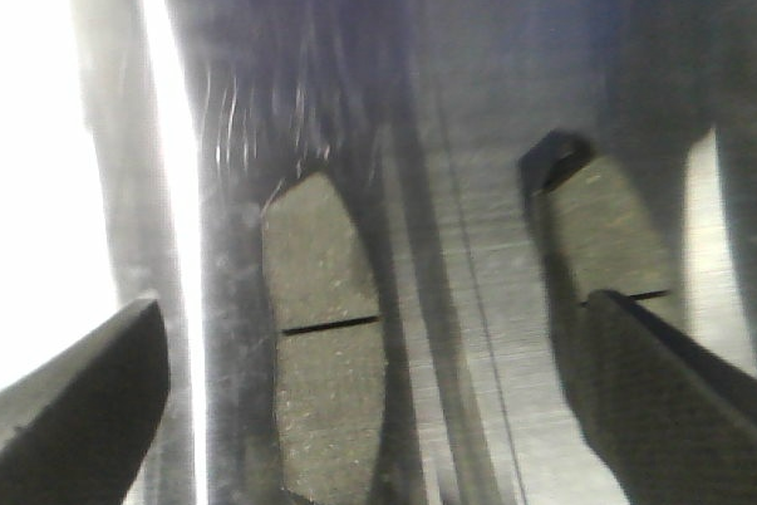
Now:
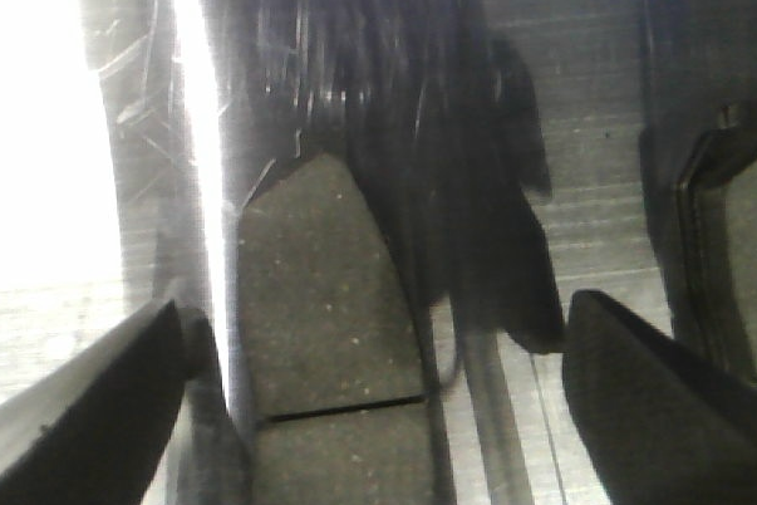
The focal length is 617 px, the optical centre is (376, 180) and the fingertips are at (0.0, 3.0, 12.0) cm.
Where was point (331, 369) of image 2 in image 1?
[323, 300]
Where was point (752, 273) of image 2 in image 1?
[575, 241]
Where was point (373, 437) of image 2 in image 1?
[349, 341]
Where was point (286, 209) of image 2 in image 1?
[293, 206]
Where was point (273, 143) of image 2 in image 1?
[283, 169]
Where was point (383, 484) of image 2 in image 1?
[355, 368]
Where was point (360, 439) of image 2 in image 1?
[341, 341]
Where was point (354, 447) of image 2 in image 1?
[338, 347]
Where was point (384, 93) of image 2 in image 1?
[352, 138]
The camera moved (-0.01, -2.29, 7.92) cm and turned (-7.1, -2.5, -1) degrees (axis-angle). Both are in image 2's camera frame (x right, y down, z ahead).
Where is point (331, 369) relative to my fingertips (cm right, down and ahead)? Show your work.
In image 1: (323, 300)
Lens distortion: small
With the camera's turn undone = (323, 300) rotated by (7.1, 2.5, 1) degrees = (349, 221)
Parallax in y = 221 - 369 = -148 px
Pixels from centre = 221 - 180 = 41 px
Depth = (focal length · move down - pixels from centre · move ahead) / parallax = (617 · (-2.29) - 41 · 7.92) / (-148) = (-1412.93 - 324.72) / (-148) = -1737.65 / (-148) = 11.7 cm
Right of the camera = (x - centre x) · depth / focal length = (331 - 376) · 11.7 / 617 = -0.9 cm
Down from the camera = (y - centre y) · depth / focal length = (369 - 180) · 11.7 / 617 = 3.6 cm
Offset = (right, down, depth) - fingertips = (-0.9, 3.6, 11.7) - (0.0, 3.0, 12.0) = (-0.9, 0.6, -0.3) cm
Between the fingers? yes
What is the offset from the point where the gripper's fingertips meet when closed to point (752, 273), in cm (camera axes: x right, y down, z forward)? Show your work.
In image 1: (575, 241)
Lens distortion: small
With the camera's turn undone = (575, 241) rotated by (7.1, 2.5, 1) degrees = (604, 168)
Parallax in x = 604 - 752 = -148 px
Pixels from centre = 604 - 376 = 228 px
Depth = (focal length · move right - pixels from centre · move ahead) / parallax = (617 · (-0.01) - 228 · 7.92) / (-148) = (-6.17 - 1805.76) / (-148) = -1811.93 / (-148) = 12.2 cm
Right of the camera = (x - centre x) · depth / focal length = (752 - 376) · 12.2 / 617 = 7.4 cm
Down from the camera = (y - centre y) · depth / focal length = (273 - 180) · 12.2 / 617 = 1.8 cm
Offset = (right, down, depth) - fingertips = (7.4, 1.8, 12.2) - (0.0, 3.0, 12.0) = (7.4, -1.2, 0.2) cm
Between the fingers? no
